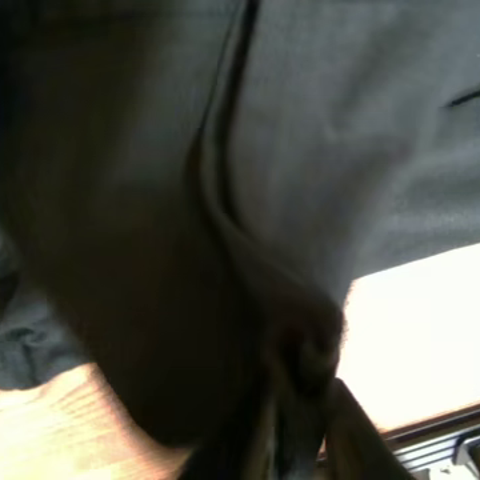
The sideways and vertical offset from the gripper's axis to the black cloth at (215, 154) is 3.8 cm left and 2.3 cm up.
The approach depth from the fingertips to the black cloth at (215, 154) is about 11.6 cm.
